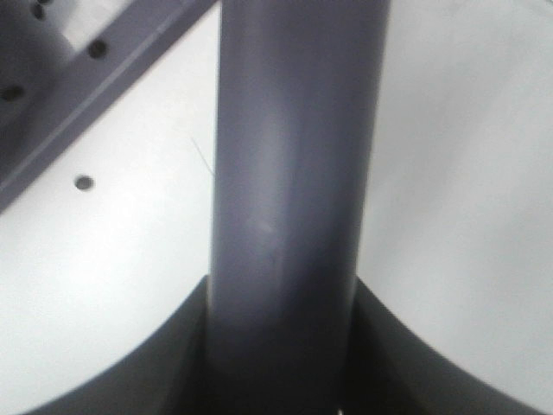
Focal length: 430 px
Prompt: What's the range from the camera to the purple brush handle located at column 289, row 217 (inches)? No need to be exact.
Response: 3 in from the camera.

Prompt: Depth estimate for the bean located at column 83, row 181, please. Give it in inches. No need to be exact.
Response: Its depth is about 10 in.

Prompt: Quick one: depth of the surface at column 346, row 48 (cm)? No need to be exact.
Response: 8 cm from the camera.

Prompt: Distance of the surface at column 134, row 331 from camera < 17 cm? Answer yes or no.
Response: No

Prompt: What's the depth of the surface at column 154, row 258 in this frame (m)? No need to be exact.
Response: 0.25 m, roughly.

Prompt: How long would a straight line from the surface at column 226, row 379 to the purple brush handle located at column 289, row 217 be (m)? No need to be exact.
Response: About 0.04 m apart.

